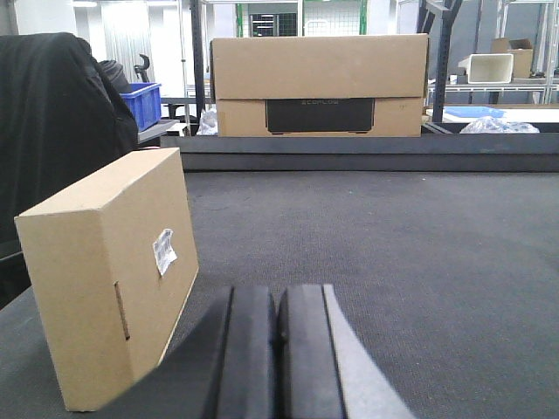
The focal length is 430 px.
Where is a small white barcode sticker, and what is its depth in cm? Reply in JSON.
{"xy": [162, 251], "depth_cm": 38.3}
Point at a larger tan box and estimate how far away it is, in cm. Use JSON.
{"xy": [318, 65], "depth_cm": 93.2}
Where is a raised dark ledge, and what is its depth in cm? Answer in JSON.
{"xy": [348, 152], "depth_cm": 95.5}
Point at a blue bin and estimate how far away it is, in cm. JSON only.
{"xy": [139, 99], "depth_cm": 164.5}
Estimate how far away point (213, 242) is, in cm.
61.2
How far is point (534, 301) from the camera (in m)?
0.45
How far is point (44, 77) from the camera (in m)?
1.01
